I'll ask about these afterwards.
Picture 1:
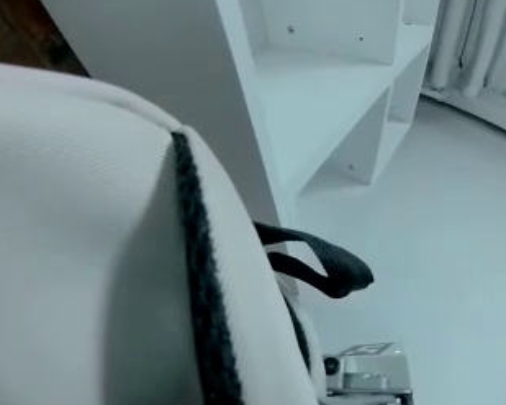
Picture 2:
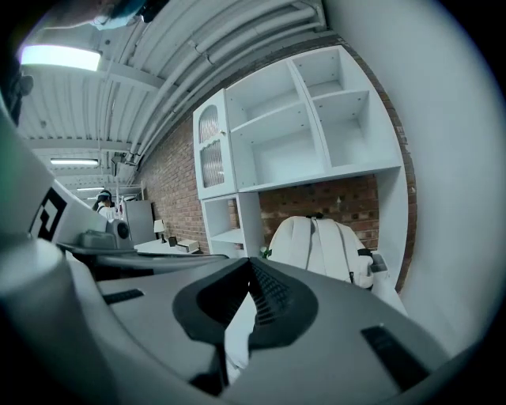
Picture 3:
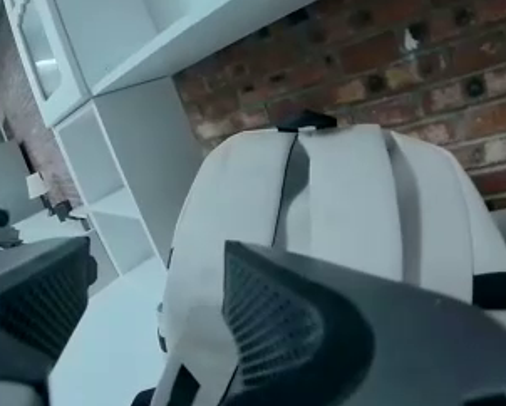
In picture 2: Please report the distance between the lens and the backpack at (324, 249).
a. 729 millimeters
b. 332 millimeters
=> b
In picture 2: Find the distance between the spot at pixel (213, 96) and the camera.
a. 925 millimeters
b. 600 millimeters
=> b
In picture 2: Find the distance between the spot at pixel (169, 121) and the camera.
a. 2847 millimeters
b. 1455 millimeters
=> b
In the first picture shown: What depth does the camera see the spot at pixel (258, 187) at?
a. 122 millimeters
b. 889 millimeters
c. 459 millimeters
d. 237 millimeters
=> d
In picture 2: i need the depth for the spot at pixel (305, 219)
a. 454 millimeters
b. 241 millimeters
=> a
